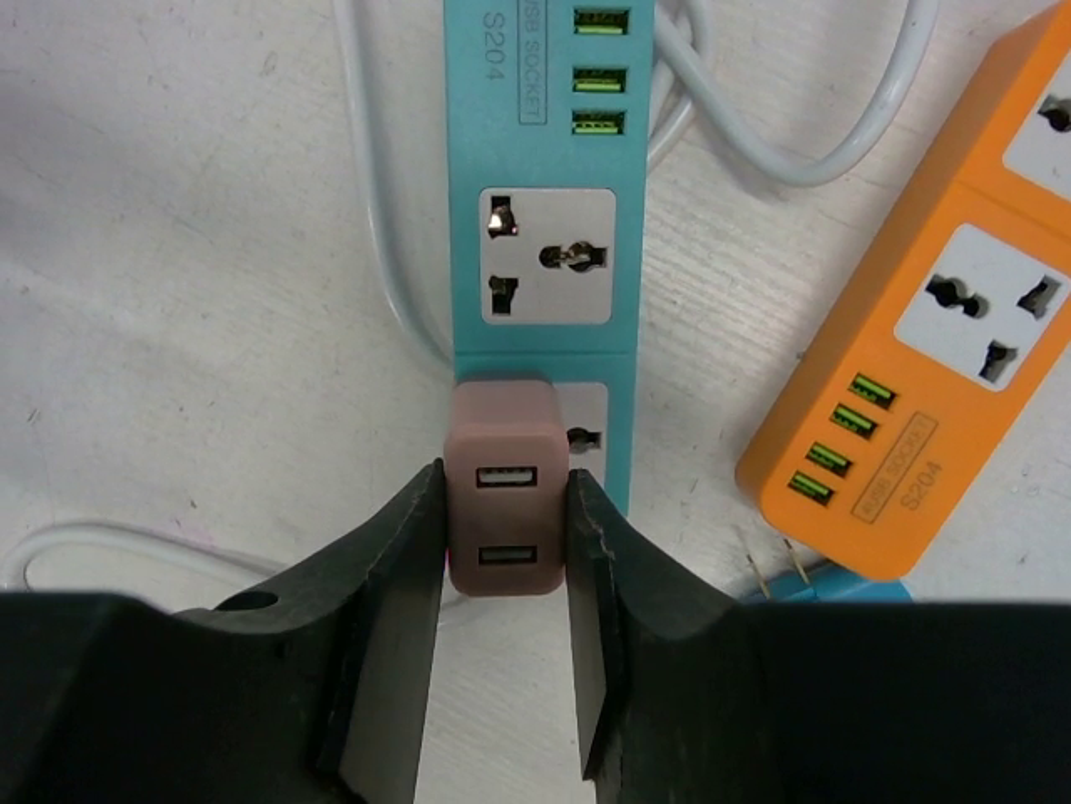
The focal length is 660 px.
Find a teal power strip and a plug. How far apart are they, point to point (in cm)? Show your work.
Teal power strip: pixel (548, 76), depth: about 15.2 cm
Plug: pixel (507, 443), depth: about 13.3 cm
Difference across the image: about 8.5 cm
Depth difference = 15.2 - 13.3 = 1.9 cm
Distance = sqrt(difference across the image^2 + depth difference^2) = sqrt(8.5^2 + 1.9^2) = 8.7 cm
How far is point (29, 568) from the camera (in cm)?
24.7
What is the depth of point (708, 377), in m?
0.211
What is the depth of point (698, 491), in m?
0.217
